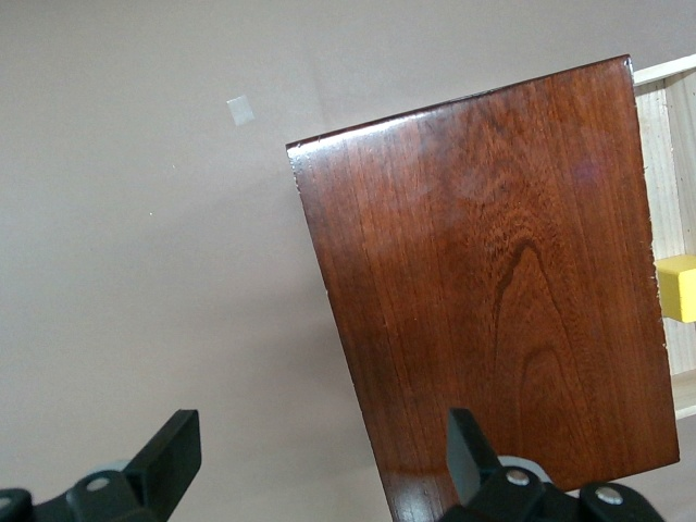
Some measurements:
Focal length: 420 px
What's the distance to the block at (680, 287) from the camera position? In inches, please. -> ~15.2 inches
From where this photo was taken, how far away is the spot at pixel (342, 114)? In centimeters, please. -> ~50.0 centimeters
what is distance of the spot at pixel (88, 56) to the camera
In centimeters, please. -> ~47.8 centimeters
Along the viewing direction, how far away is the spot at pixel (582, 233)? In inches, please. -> ~12.7 inches
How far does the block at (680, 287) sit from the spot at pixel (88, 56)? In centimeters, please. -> ~66.4 centimeters
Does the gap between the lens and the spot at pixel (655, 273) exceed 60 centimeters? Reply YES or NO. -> NO
